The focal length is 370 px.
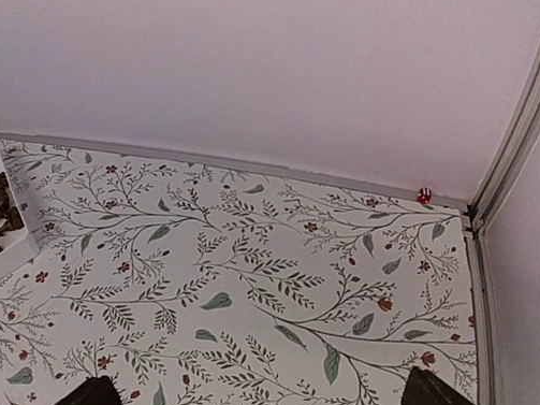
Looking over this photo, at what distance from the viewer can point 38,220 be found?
0.429 m

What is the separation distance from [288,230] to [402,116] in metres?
0.201

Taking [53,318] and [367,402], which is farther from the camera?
[53,318]

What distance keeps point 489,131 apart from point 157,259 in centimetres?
43.7

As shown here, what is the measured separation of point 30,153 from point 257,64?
0.419 meters

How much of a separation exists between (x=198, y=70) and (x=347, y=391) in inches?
15.99

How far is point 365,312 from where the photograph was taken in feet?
1.160

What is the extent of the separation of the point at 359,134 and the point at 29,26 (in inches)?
20.19

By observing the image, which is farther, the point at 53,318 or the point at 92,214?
the point at 92,214

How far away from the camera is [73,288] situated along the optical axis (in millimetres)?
360

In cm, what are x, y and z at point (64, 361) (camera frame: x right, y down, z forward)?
(-20.3, 15.8, 30.0)

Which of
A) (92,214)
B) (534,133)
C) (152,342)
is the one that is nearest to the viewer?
(152,342)

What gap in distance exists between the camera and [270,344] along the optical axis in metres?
0.329

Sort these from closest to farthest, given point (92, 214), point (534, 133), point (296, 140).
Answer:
point (534, 133)
point (92, 214)
point (296, 140)

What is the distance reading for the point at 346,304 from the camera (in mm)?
360

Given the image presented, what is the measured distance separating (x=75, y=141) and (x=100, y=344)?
37.9 centimetres

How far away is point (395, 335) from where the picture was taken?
33.4cm

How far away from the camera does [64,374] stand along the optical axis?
0.290m

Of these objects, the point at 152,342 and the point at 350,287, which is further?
the point at 350,287

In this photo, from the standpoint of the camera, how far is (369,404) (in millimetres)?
287

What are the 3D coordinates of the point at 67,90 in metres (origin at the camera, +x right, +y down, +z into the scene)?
(-0.323, -0.181, 0.506)

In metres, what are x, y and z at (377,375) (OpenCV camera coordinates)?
(0.102, 0.160, 0.306)

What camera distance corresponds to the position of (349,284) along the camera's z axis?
37.7 centimetres
